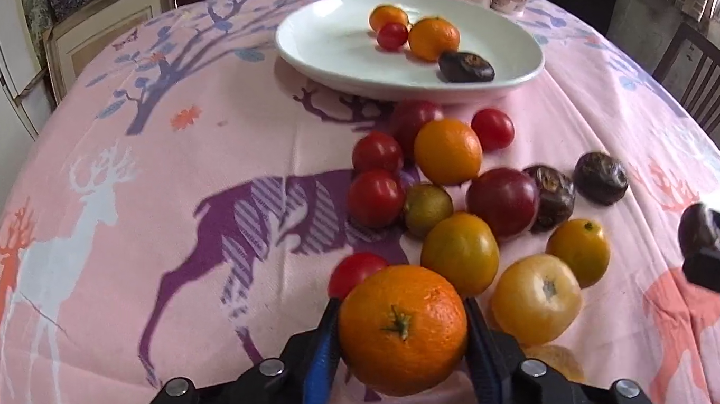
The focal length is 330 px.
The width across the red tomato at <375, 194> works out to 28 millimetres.
